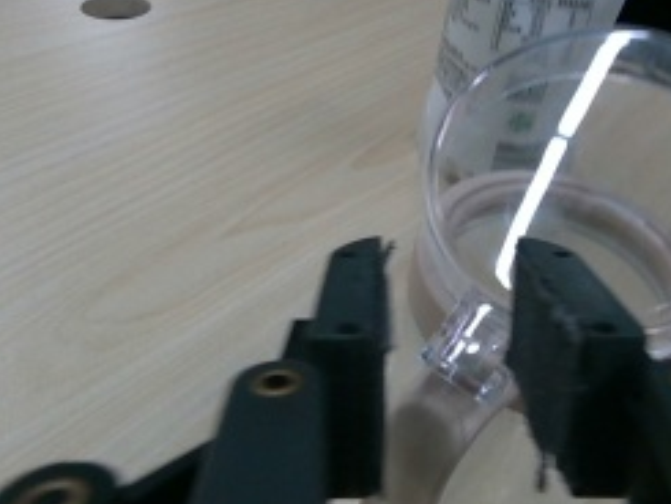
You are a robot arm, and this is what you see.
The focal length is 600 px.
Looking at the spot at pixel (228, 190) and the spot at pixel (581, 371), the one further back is the spot at pixel (228, 190).
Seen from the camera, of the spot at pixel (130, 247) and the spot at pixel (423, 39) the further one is the spot at pixel (423, 39).
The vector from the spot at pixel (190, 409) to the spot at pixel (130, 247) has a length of 3.6 inches.
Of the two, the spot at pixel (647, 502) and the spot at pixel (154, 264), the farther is the spot at pixel (154, 264).
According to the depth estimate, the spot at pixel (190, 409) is 8.8 inches from the camera.
